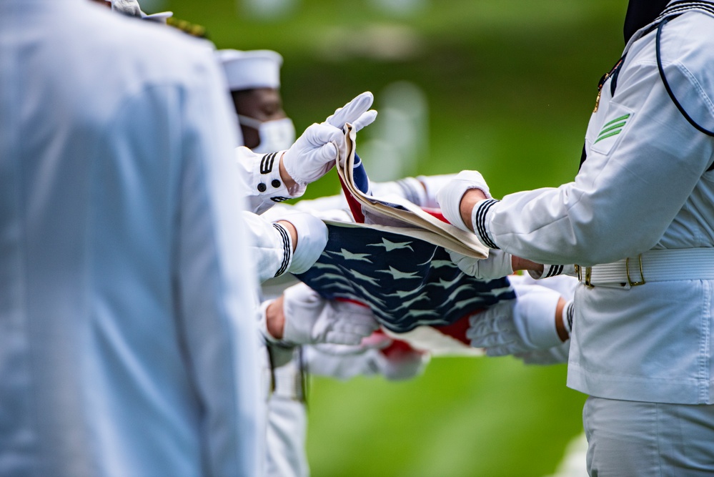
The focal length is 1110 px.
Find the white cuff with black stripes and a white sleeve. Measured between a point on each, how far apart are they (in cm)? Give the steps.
White cuff with black stripes: pixel (284, 249), depth ≈ 205.2 cm
White sleeve: pixel (268, 246), depth ≈ 200.4 cm
Offset in the image plane ≈ 2.7 cm
Depth offset = 205.2 - 200.4 = 4.8 cm
Distance = sqrt(offset in the image plane^2 + depth offset^2) = sqrt(2.7^2 + 4.8^2) = 5.5 cm
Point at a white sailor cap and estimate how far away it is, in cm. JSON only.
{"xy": [251, 69], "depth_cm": 304.8}
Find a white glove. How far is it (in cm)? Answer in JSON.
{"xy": [324, 319], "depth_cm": 248.5}
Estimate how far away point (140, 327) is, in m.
1.457
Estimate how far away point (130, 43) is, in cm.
143.9
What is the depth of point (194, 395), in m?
1.488
